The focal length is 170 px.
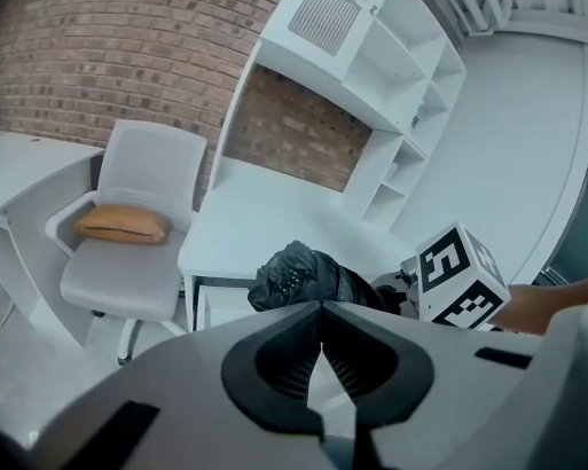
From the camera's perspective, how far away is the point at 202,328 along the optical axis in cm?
31.9

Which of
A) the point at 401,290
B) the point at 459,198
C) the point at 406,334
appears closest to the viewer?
the point at 406,334

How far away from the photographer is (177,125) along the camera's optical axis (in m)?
0.621

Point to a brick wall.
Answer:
(102, 33)

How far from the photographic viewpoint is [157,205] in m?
0.675

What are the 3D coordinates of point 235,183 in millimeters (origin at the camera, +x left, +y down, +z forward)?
(241, -203, 680)

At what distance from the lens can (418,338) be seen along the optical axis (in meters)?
0.056

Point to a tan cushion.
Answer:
(122, 224)

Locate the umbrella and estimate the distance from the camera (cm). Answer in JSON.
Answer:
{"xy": [298, 276], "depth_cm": 15.0}

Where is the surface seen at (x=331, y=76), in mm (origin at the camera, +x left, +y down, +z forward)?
(-107, -514, 421)

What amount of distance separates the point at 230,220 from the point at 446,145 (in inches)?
55.64

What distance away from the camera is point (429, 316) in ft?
0.353

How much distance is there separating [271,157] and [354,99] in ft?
1.578

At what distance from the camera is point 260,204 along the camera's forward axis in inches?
23.78

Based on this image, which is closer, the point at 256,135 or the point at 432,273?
the point at 432,273

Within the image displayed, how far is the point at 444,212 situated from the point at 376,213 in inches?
18.51

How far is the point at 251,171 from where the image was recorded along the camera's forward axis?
765 mm

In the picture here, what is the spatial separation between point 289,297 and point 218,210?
0.406m

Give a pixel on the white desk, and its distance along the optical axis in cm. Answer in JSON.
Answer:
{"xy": [281, 217], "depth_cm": 58.1}

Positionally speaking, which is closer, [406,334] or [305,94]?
[406,334]

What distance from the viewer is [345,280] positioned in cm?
16.1
